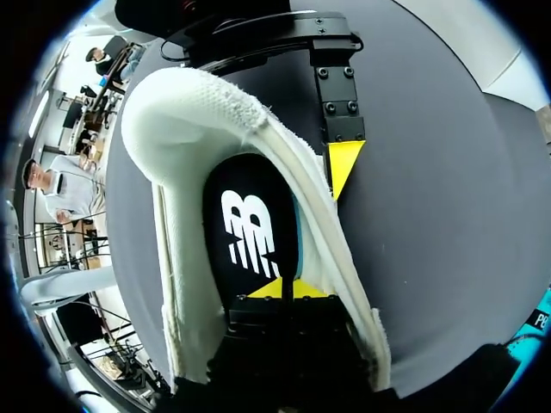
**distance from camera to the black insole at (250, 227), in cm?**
about 10.0 cm

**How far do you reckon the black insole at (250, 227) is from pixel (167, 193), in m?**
about 0.049 m

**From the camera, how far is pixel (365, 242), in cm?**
about 12.3 cm

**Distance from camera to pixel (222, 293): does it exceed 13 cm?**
nope

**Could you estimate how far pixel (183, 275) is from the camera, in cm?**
about 7.0 cm

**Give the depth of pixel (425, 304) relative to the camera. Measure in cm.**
about 10.7 cm

